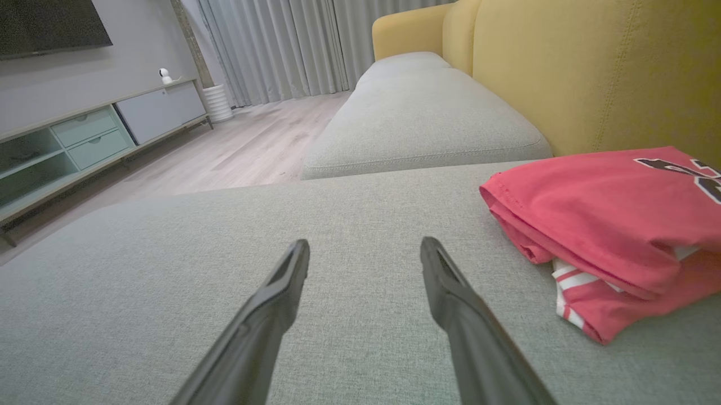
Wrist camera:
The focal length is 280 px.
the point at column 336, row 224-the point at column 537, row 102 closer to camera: The point at column 336, row 224
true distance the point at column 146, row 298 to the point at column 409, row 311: 0.255 m
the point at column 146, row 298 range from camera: 0.268 m
